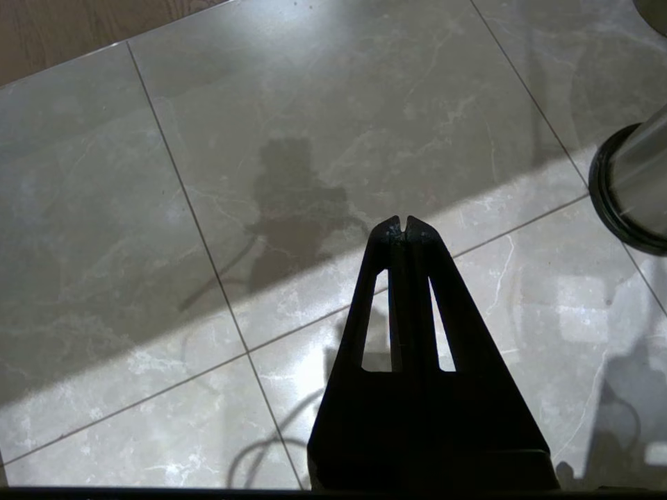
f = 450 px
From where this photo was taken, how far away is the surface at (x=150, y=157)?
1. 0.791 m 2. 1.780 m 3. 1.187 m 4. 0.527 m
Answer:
1. 0.791 m
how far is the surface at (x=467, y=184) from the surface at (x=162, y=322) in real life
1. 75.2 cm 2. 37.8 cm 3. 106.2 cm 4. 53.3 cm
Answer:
4. 53.3 cm
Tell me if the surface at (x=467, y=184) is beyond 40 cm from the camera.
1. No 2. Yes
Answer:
2. Yes
